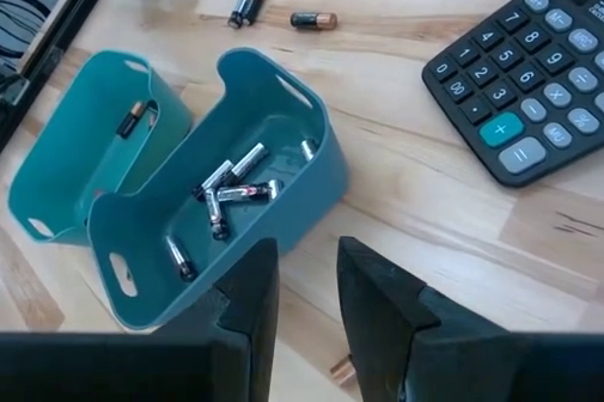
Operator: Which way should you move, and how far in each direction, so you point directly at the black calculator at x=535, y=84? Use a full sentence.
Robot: In the wrist camera view, aligning the jaws with the black calculator at x=535, y=84 takes a move of 0.154 m right and 0.034 m up.
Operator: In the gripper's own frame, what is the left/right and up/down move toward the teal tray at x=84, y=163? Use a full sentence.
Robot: To line the gripper up with the teal tray at x=84, y=163 in its own frame, it should move 0.233 m left and 0.078 m down.
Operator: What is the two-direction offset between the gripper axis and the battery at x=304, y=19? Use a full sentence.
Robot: To center the battery at x=304, y=19 on the tool axis, the gripper moves 0.025 m right and 0.079 m up.
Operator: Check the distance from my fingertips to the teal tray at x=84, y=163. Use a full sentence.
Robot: From the end effector fingertips to the teal tray at x=84, y=163 it is 0.433 m.
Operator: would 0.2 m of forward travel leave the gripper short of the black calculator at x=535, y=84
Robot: no
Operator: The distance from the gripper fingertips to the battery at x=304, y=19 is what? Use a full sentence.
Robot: Right now, the battery at x=304, y=19 is 0.330 m from the gripper tips.
